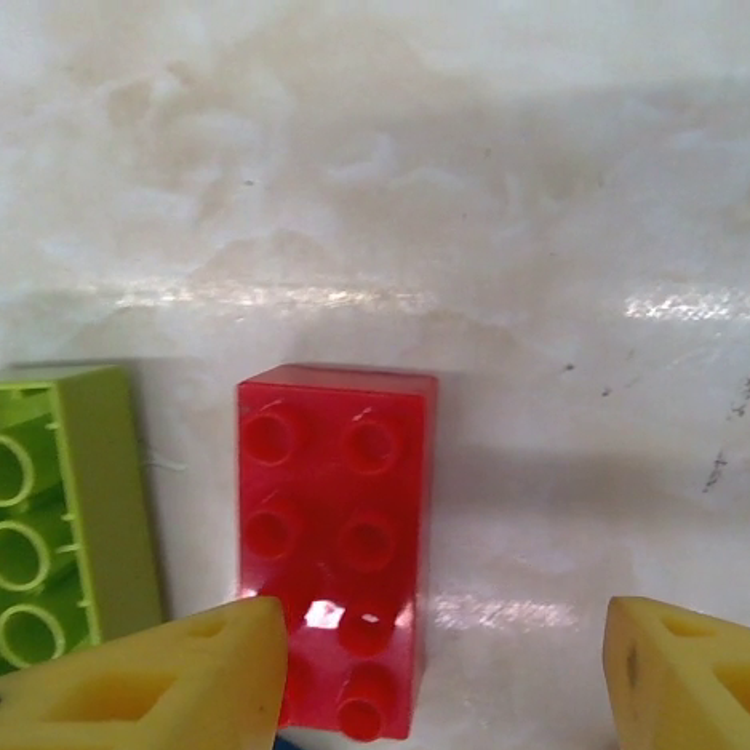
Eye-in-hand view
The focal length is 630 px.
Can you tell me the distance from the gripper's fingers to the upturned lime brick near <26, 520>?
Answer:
about 77 millimeters
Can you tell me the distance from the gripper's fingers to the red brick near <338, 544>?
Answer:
about 22 millimeters
